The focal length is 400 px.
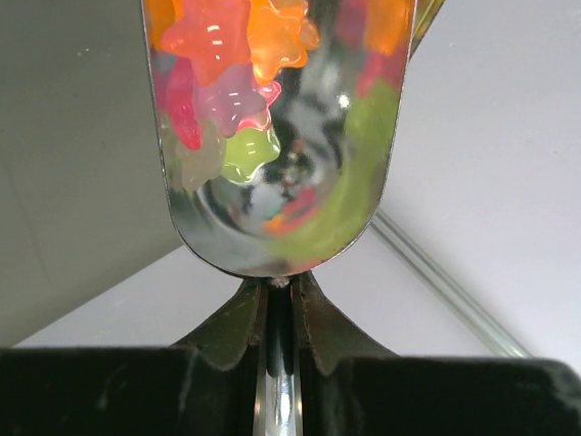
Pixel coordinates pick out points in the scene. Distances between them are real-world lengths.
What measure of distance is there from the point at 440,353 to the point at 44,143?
0.614 m

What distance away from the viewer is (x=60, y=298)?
444mm

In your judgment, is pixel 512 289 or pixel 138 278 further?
pixel 512 289

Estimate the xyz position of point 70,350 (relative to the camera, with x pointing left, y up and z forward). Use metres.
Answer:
(0.019, -0.011, 0.034)

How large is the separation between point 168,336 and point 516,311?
0.554m

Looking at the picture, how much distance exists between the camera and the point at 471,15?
0.504 metres

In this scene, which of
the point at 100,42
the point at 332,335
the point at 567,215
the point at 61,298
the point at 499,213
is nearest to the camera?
the point at 332,335

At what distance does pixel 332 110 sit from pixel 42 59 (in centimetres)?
20.1

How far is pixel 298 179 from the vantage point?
112 millimetres

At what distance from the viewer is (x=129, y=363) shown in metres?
0.033

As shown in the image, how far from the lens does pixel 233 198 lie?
0.109m

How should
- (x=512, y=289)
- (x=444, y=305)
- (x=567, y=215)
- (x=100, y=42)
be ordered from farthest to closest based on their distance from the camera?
1. (x=444, y=305)
2. (x=512, y=289)
3. (x=567, y=215)
4. (x=100, y=42)

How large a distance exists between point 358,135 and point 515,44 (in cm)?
49.4

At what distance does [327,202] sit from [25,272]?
0.355 m

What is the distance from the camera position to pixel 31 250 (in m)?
0.343

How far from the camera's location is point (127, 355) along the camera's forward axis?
0.110 ft

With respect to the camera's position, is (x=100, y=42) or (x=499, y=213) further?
(x=499, y=213)

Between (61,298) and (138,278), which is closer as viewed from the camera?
(61,298)

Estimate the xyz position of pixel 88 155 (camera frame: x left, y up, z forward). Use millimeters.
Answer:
(155, 48, 306)

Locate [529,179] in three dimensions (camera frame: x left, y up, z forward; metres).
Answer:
(-0.331, 0.053, 0.548)

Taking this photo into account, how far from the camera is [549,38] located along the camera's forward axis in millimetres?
458

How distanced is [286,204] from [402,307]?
0.608 m

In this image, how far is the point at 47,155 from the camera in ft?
0.912
